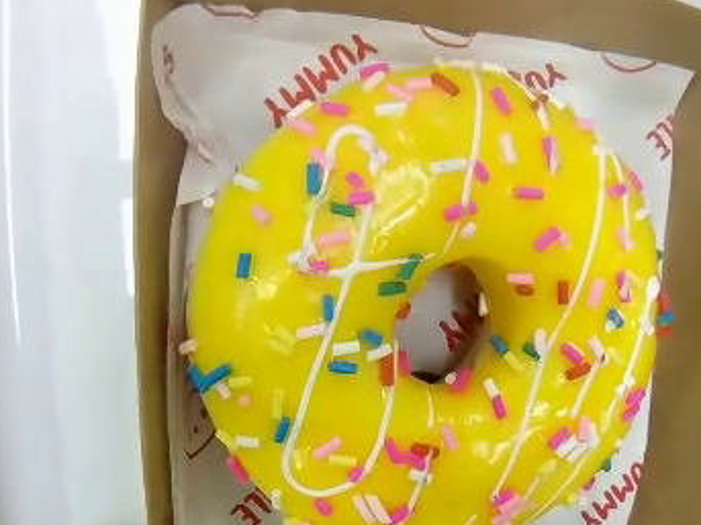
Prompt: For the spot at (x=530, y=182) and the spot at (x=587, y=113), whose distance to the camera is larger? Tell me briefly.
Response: Probably the spot at (x=587, y=113).

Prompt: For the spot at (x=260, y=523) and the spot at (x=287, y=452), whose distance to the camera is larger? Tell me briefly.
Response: Probably the spot at (x=260, y=523).

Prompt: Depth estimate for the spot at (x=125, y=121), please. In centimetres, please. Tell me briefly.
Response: Maybe 13.9 cm.

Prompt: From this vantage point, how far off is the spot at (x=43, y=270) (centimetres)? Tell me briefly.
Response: 13.8 cm, roughly.

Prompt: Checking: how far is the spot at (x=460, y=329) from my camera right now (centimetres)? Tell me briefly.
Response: About 15.7 cm from the camera.

